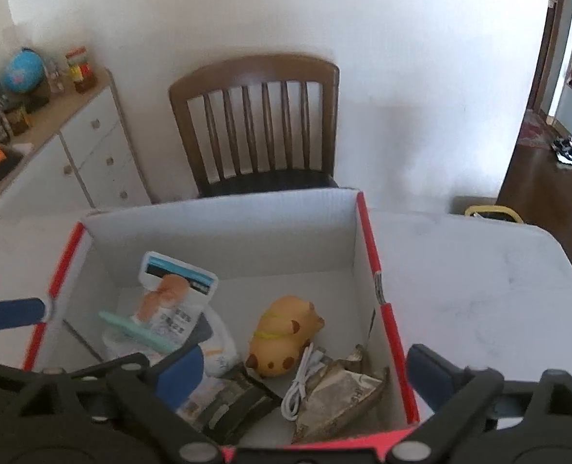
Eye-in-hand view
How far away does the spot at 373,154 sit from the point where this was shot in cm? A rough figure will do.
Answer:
Close to 113 centimeters.
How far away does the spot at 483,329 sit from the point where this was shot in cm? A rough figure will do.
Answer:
Close to 32 centimeters.
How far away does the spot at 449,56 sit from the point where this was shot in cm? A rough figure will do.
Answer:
Close to 86 centimeters.
